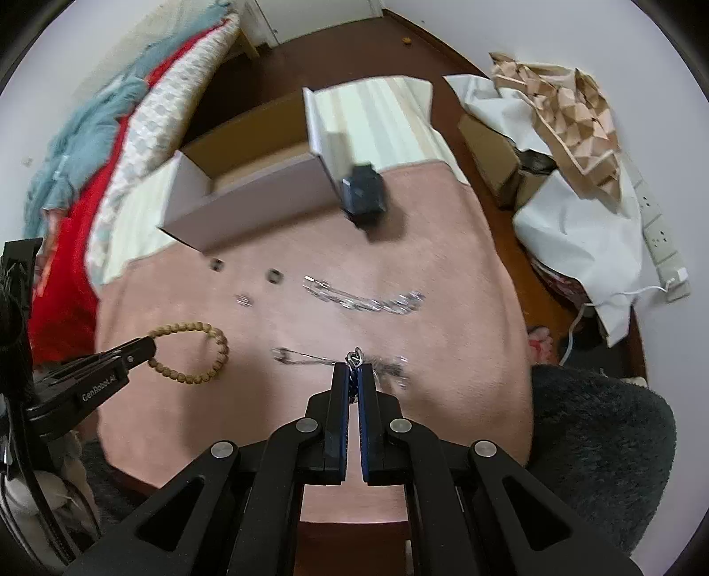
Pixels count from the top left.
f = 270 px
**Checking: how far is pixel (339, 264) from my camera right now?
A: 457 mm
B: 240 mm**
B

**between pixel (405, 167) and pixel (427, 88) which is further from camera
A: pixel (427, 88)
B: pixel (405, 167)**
A

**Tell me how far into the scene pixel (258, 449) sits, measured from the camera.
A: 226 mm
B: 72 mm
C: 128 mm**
B

